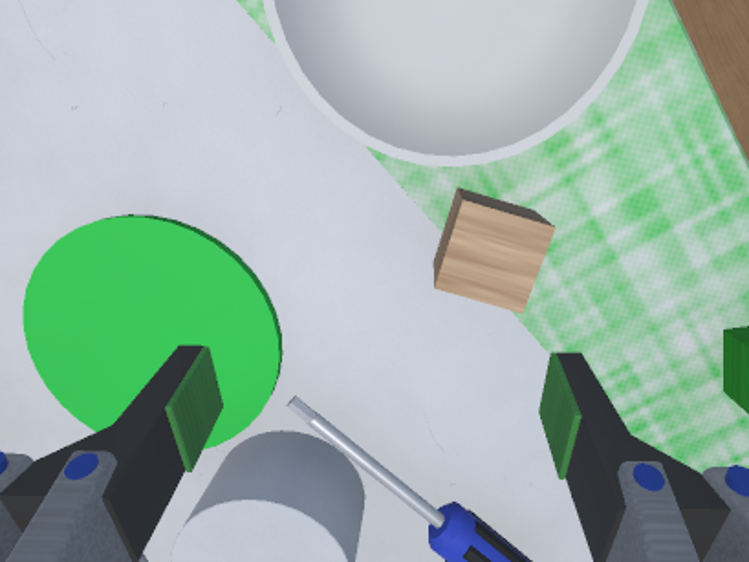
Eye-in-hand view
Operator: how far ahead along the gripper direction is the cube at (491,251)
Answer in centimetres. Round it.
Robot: Approx. 3 centimetres.
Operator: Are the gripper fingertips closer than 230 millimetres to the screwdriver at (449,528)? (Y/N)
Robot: Y
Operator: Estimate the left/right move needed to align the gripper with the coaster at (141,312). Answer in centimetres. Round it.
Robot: Around 9 centimetres left.
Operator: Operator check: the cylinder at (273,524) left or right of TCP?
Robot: Easy: left.
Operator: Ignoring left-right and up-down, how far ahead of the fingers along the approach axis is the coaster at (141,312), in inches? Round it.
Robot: 2 inches along the approach axis.
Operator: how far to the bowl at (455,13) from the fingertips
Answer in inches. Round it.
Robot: approx 4 inches
